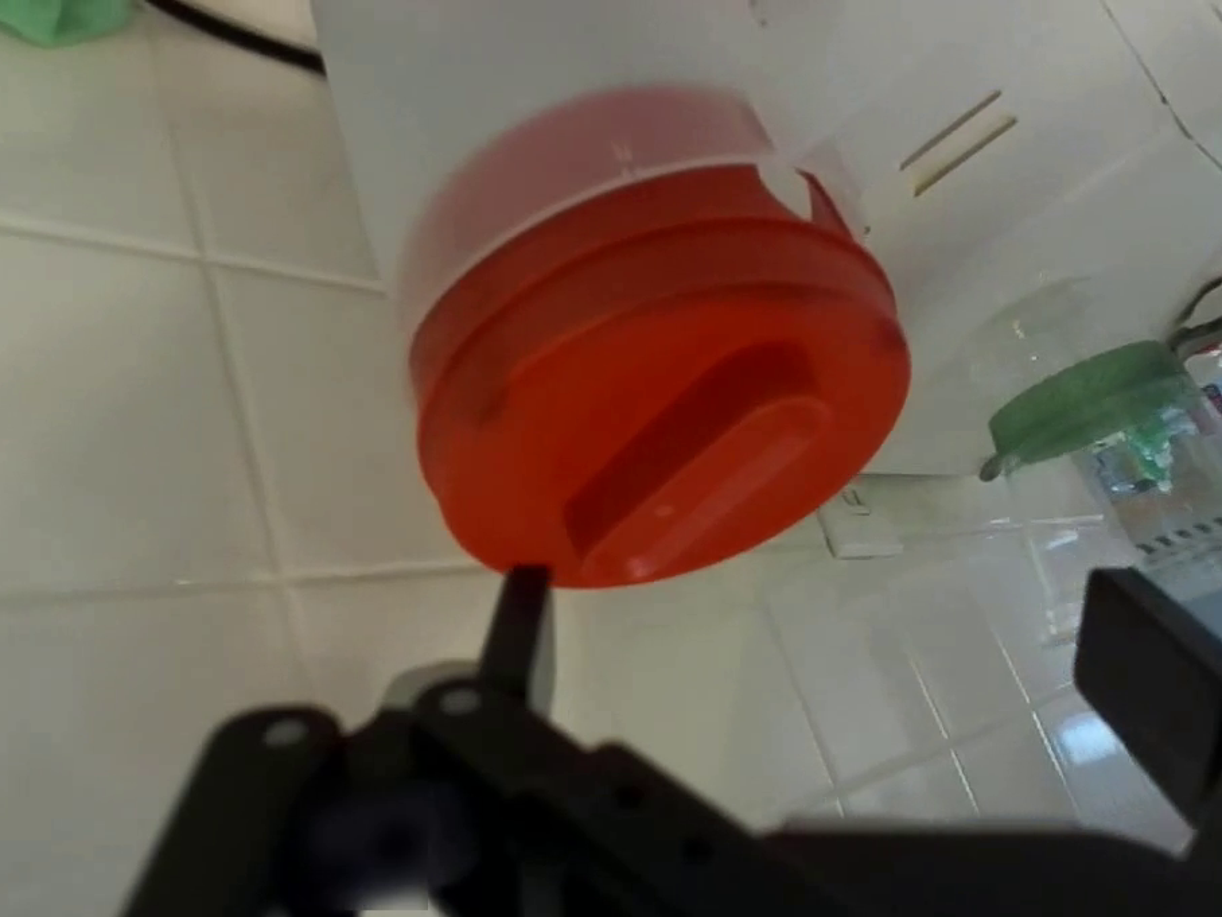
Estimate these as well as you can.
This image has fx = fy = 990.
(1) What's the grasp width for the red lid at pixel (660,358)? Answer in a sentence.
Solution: Side to side, the width of the red lid at pixel (660,358) is about 4.2 inches.
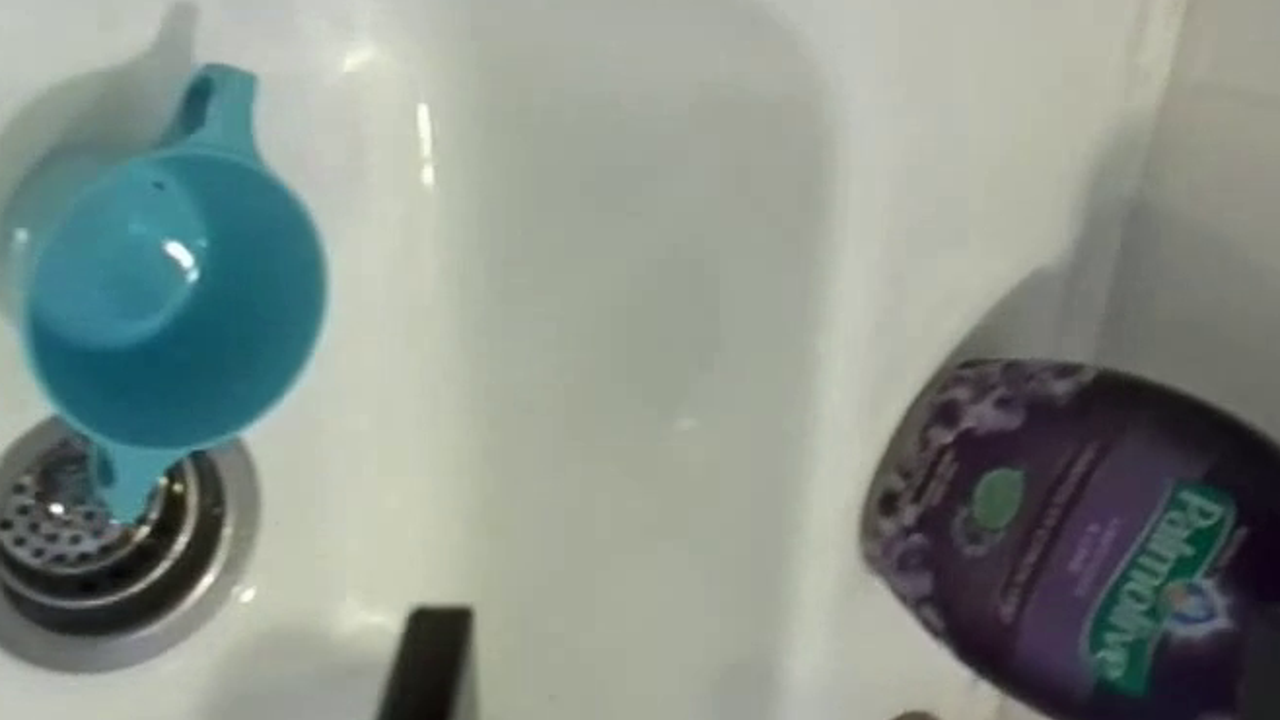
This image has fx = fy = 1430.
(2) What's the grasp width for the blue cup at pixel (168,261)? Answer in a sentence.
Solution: Side to side, the width of the blue cup at pixel (168,261) is about 3.8 inches.
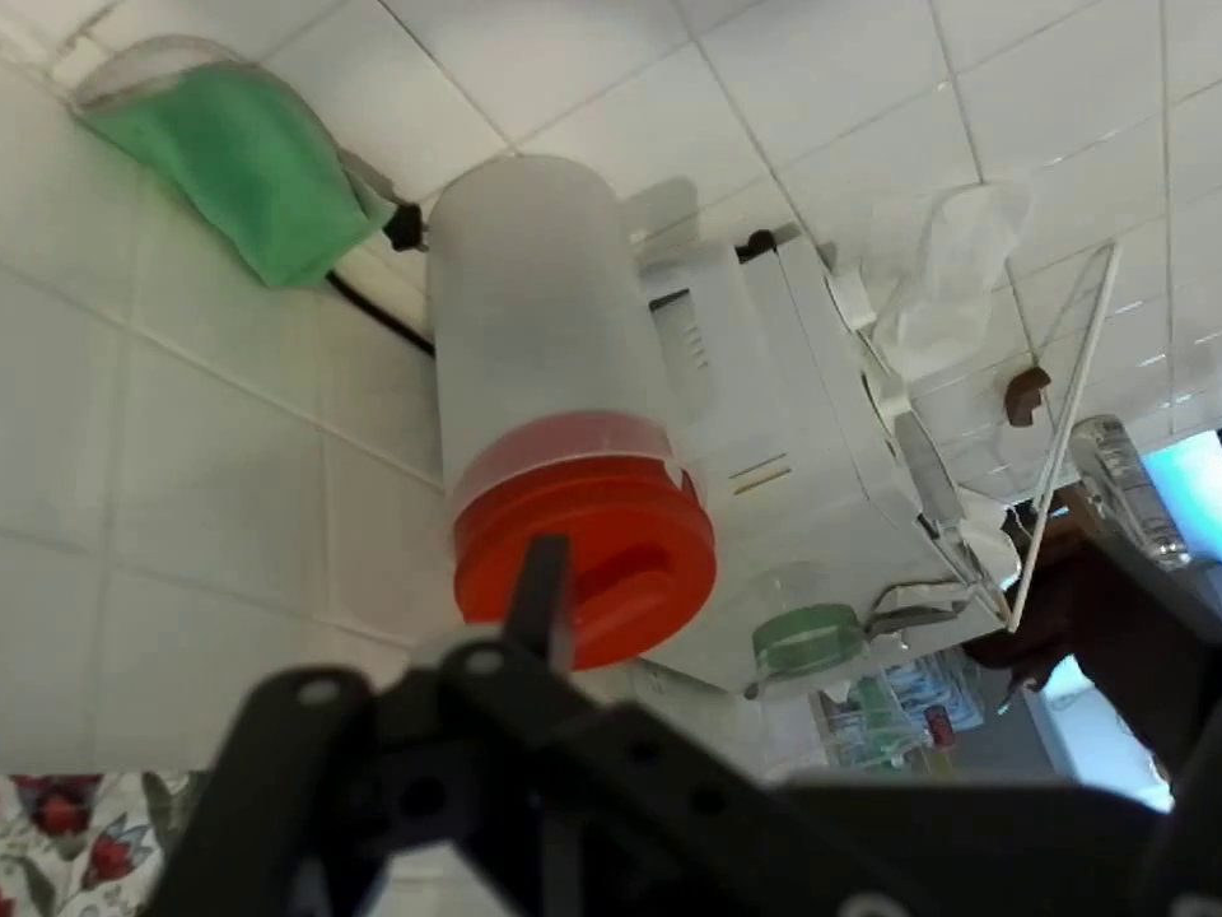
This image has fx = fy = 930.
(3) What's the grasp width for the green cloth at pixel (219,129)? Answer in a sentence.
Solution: Side to side, the width of the green cloth at pixel (219,129) is about 2.8 inches.
